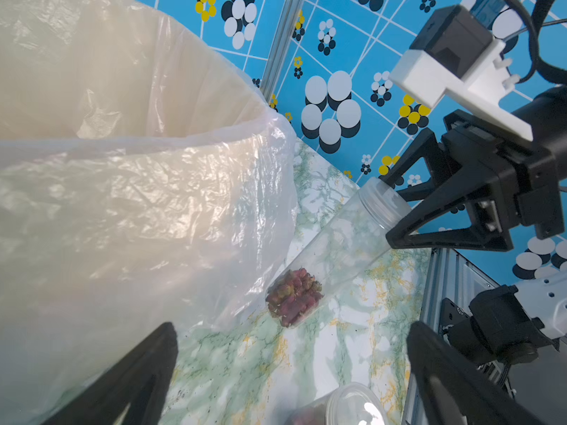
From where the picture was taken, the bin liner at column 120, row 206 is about 9.0 centimeters away.
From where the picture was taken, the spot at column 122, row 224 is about 9.1 centimeters away.
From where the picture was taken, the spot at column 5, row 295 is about 7.6 centimeters away.
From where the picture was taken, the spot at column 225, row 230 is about 12.0 centimeters away.
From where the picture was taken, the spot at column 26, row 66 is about 19.0 centimeters away.
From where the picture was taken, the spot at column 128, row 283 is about 9.7 centimeters away.
